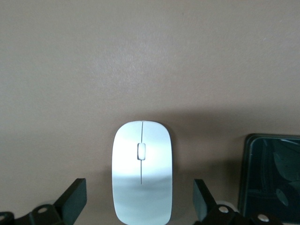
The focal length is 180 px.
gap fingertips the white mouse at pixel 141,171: 0.4 inches.
